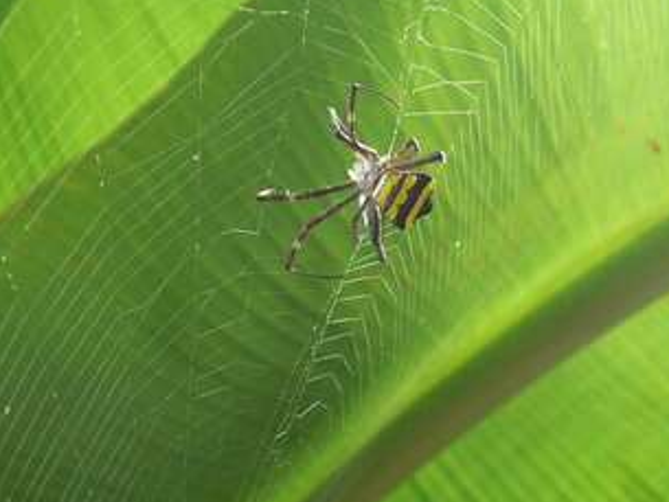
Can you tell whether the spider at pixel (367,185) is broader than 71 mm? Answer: no
